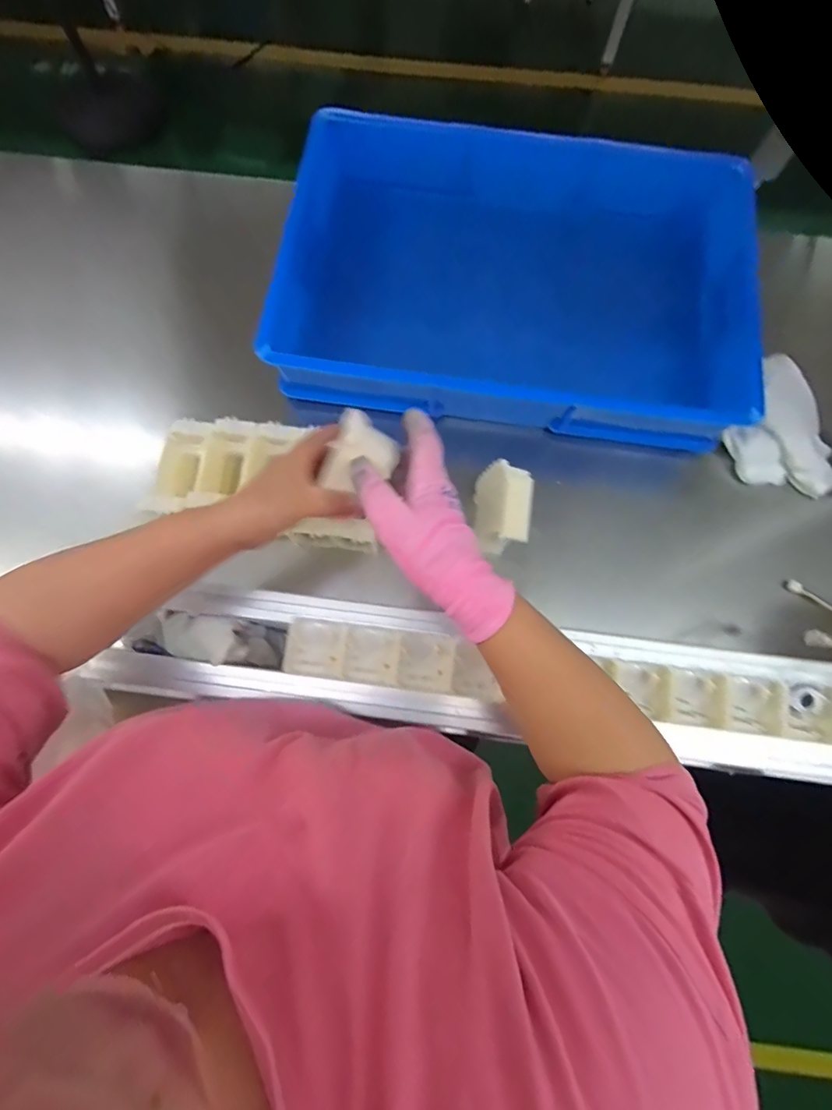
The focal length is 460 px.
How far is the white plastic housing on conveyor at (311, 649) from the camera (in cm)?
43.2
